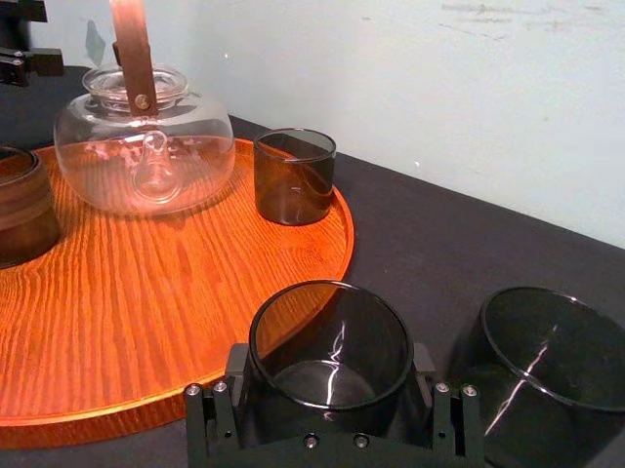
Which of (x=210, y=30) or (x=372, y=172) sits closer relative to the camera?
(x=372, y=172)

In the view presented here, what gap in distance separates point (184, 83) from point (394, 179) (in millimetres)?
220

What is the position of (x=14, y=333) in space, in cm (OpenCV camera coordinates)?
(-16.5, 5.2, 20.9)

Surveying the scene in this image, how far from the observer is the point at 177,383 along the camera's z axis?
190 mm

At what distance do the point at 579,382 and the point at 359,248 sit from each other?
6.39 inches

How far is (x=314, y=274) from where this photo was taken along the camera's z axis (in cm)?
26.5

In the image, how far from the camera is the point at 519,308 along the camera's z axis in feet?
0.606

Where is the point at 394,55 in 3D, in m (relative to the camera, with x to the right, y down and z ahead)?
(0.079, -0.185, 0.381)

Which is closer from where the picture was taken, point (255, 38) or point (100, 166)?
point (100, 166)

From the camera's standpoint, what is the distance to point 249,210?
1.089 ft

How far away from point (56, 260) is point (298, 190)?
17.7 cm

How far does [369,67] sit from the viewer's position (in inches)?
15.83

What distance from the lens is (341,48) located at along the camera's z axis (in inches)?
16.23

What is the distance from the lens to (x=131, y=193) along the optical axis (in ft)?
0.934

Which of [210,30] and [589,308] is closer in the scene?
[589,308]

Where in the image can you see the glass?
[327, 323]

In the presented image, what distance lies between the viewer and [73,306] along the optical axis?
228 mm

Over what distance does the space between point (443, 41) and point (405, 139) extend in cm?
10.0
